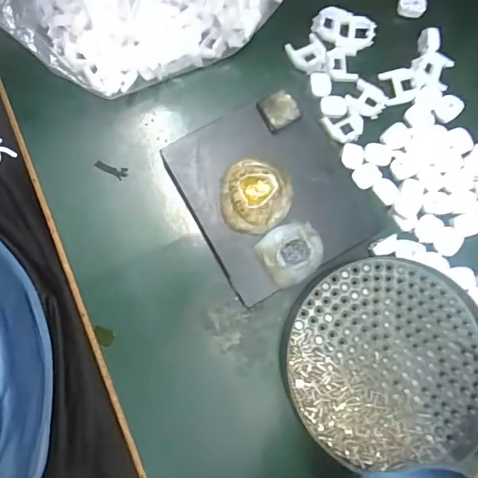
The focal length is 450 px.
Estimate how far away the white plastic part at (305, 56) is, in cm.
29.5
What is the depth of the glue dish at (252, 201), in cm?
25.2
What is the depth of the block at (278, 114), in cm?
26.2
